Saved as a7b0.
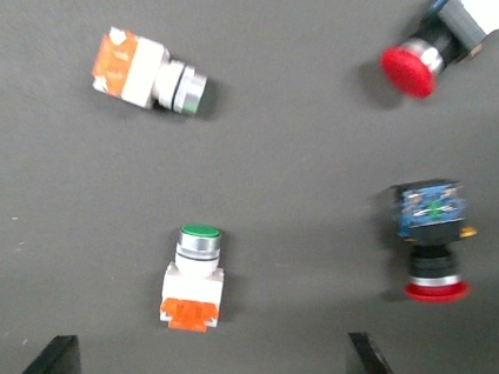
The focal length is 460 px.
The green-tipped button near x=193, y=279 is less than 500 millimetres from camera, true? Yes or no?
yes
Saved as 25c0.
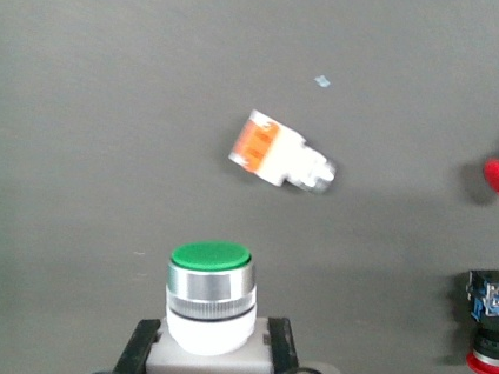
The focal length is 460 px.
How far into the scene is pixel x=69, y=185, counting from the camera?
roughly 332 millimetres
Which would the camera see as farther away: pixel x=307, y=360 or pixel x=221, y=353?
pixel x=307, y=360
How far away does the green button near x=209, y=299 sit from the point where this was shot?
roughly 130 millimetres
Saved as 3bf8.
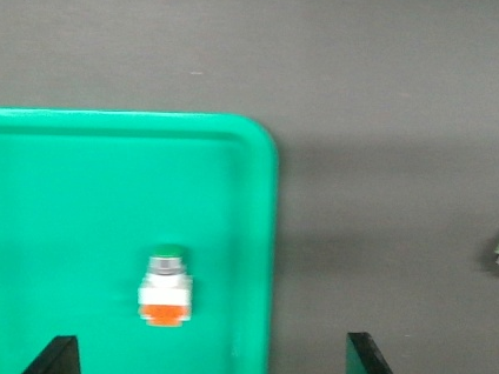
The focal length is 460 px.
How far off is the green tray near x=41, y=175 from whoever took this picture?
roughly 371 millimetres
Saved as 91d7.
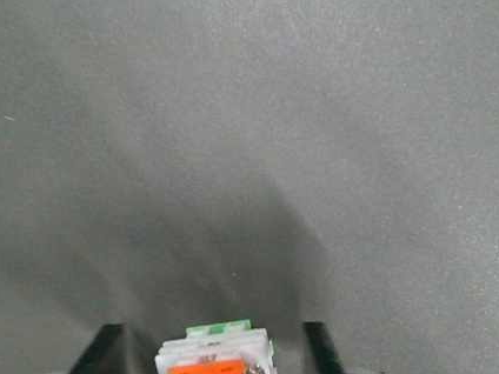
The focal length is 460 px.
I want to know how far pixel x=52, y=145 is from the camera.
roughly 160 millimetres
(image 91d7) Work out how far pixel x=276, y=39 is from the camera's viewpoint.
roughly 148 millimetres
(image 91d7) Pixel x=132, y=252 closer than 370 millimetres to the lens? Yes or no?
yes
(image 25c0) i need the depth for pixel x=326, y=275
roughly 348 millimetres
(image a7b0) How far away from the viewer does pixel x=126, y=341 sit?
roughly 312 millimetres
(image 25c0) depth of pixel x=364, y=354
roughly 363 millimetres
